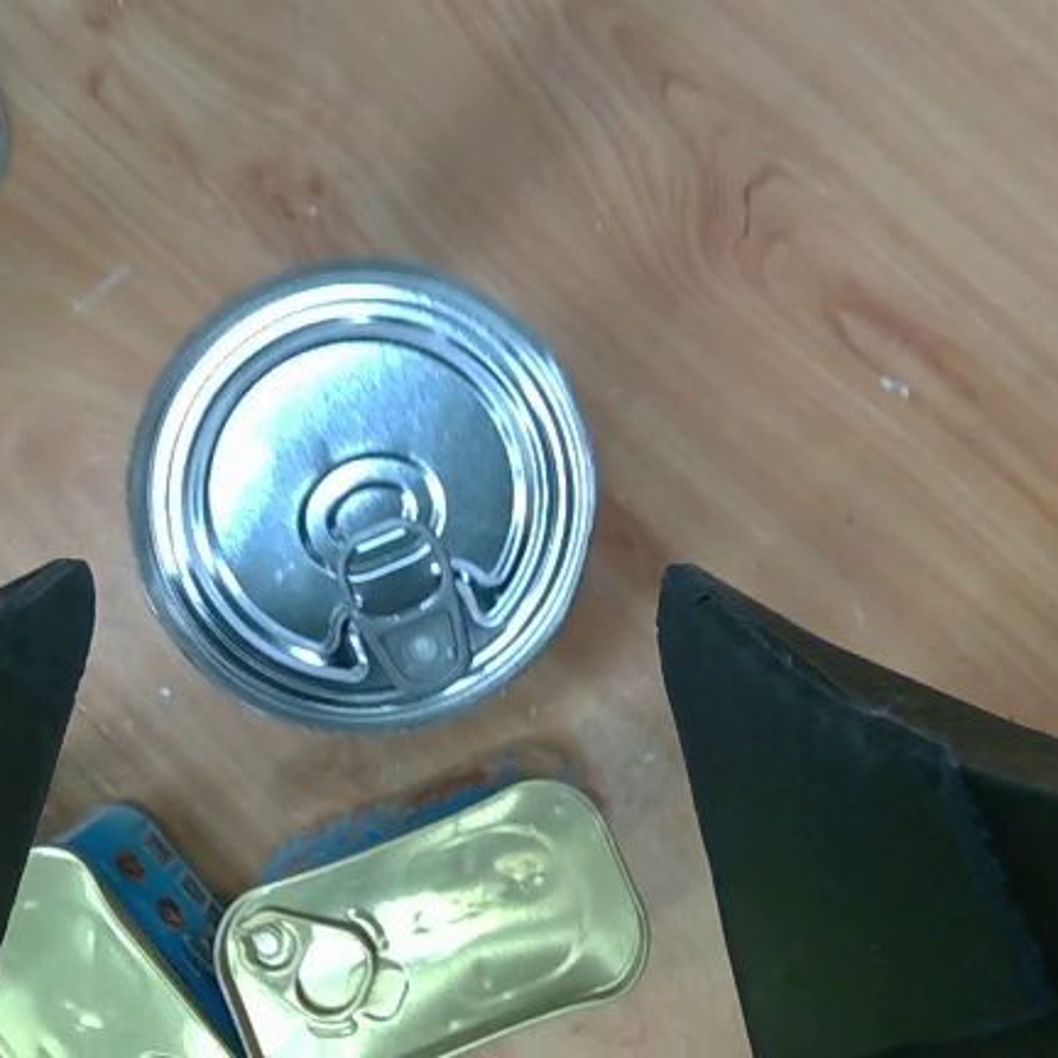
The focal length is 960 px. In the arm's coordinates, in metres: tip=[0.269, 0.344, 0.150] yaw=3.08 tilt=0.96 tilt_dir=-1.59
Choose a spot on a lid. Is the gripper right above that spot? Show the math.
Lid: at (361, 464)
Where the gripper would land: (384, 584)
Offset right in the image ≈ -0.004 m
Offset up in the image ≈ 0.022 m
Image right, in the arm's axes = (cos(yaw), sin(yaw)) = (cos(3.08), sin(3.08)) = (-0.998, 0.062)
Image up, in the arm's axes = (-sin(yaw), cos(yaw)) = (-0.062, -0.998)
Move = offset right × image right + offset up × image up = -0.004 × (-0.998, 0.062) + 0.022 × (-0.062, -0.998) = (0.003, -0.022) m
New position = tip + move = (0.269, 0.344) + (0.003, -0.022) = (0.272, 0.322) m
Distance to move = √(0.003² + (-0.022)²) = 0.022 m
Lined up (within 0.02 m)? 0.022 ≥ 0.02, so no
